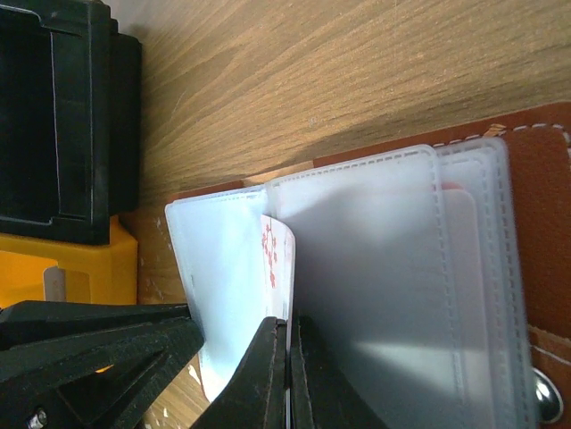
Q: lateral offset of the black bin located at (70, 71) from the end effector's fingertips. 4.1 inches left
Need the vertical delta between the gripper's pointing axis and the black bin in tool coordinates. 2.4 inches up
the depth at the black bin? 6.4 inches
